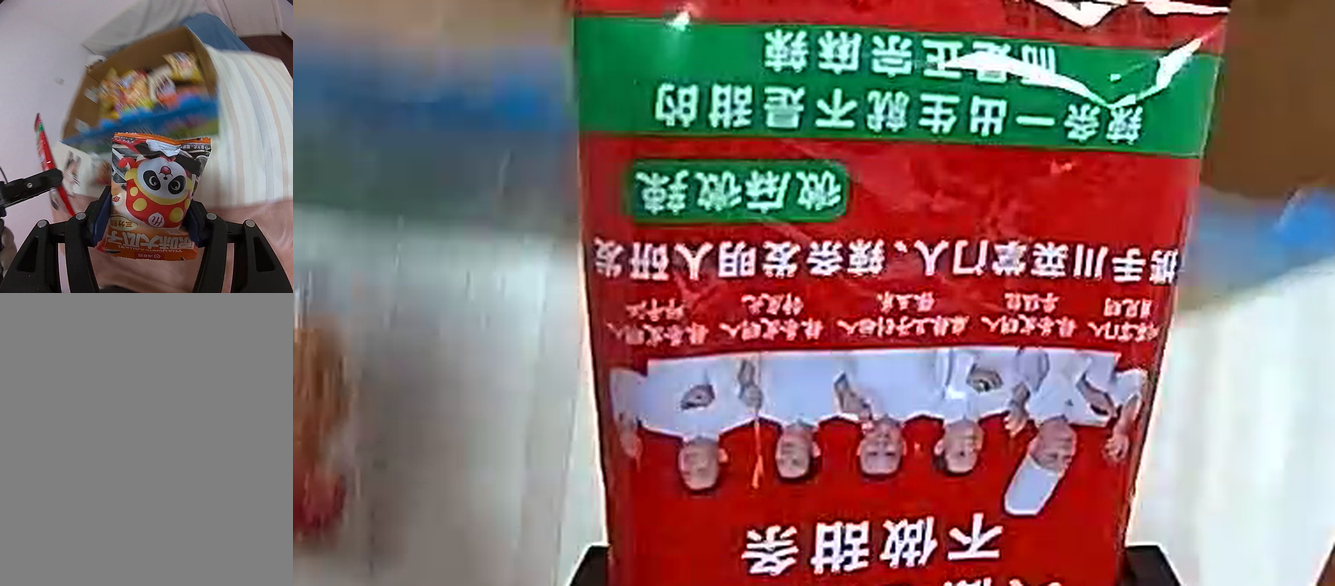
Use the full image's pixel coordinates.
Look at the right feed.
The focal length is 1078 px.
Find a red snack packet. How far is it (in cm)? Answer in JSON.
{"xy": [888, 358], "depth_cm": 9.3}
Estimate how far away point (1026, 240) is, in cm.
9.2
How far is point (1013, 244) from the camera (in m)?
0.092
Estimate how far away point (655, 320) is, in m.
0.088
